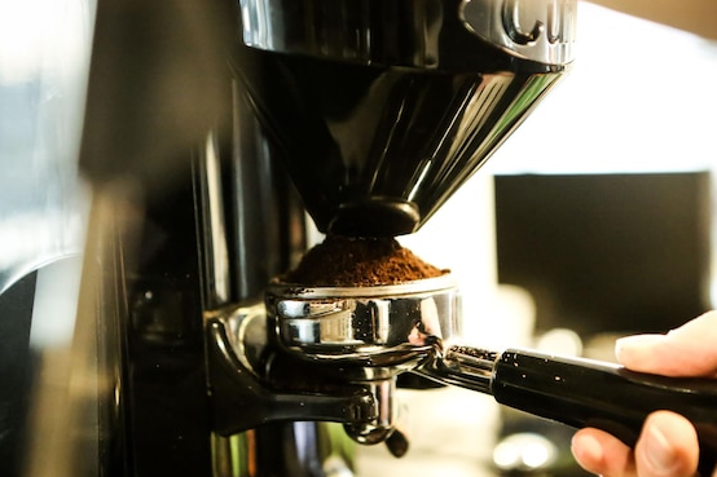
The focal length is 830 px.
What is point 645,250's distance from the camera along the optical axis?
86cm

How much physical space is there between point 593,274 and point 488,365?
0.53m

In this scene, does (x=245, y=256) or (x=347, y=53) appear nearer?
(x=347, y=53)

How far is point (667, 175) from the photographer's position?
85 cm

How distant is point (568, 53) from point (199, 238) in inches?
8.0

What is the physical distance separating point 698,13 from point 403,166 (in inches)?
5.8

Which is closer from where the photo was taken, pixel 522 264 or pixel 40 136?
pixel 40 136

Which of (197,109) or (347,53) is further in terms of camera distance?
(197,109)

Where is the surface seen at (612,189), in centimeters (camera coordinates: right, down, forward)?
(26, -5, 86)

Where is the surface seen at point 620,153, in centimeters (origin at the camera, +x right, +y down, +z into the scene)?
(28, -9, 87)

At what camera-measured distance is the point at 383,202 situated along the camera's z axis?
15.8 inches

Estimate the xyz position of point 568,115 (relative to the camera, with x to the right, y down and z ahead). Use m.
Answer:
(0.22, -0.13, 0.88)

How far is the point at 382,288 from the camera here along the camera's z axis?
0.39m

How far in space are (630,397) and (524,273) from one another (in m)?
0.58

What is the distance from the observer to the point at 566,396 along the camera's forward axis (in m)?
0.35

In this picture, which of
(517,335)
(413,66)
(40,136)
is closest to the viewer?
(413,66)

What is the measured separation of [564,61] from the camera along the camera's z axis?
37 cm

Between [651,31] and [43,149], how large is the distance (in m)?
0.65

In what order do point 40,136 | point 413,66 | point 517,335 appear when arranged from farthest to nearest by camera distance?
point 517,335, point 40,136, point 413,66

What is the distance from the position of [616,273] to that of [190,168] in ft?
1.88

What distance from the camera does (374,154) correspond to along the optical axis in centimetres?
38

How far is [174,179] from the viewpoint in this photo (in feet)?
1.38

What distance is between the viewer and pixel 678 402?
0.32 meters
